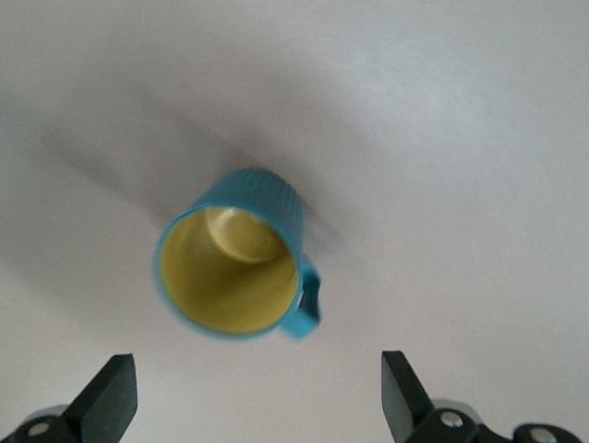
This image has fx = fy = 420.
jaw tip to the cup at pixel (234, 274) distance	0.138 m
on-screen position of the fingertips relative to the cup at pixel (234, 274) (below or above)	below
